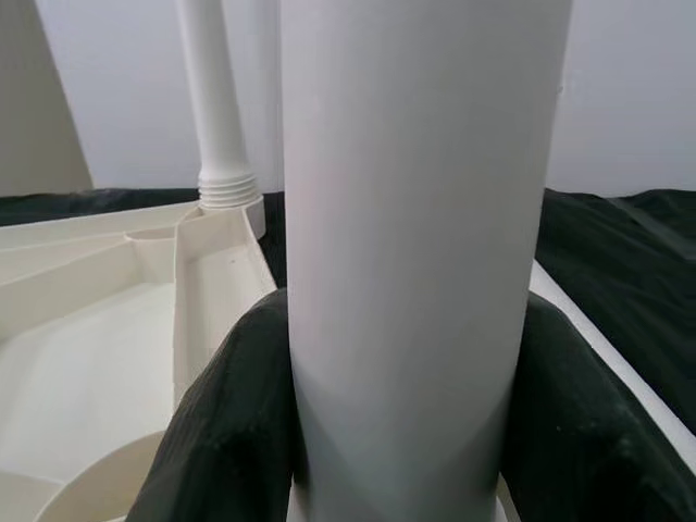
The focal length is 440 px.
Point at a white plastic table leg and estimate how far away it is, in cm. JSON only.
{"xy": [419, 102], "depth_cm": 5.2}
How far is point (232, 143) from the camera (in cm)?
45.3
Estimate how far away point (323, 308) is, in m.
0.060
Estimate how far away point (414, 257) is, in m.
0.055
